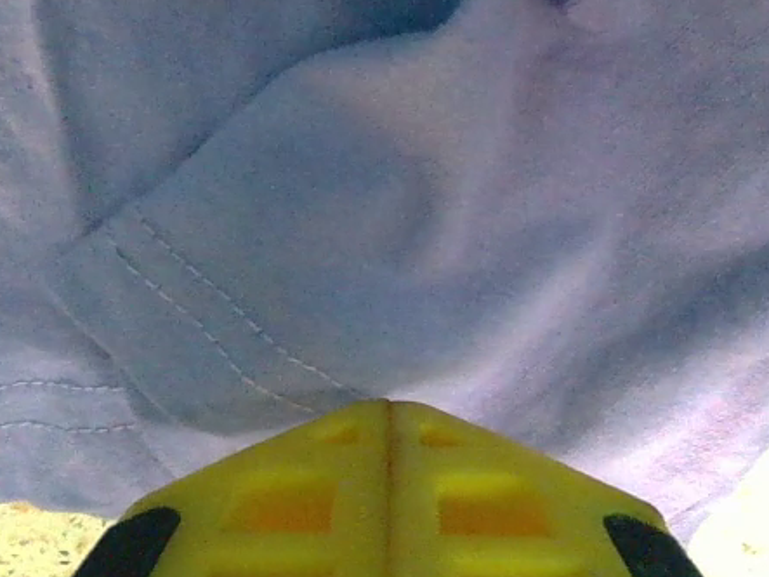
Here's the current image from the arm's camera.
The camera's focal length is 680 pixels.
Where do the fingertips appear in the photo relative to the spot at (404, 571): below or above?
Above
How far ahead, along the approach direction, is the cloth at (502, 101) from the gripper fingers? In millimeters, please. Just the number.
21
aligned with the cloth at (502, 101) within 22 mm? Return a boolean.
False
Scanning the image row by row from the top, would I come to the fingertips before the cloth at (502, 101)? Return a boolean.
False
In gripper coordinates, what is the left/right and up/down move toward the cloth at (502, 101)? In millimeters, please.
right: 15, then up: 42
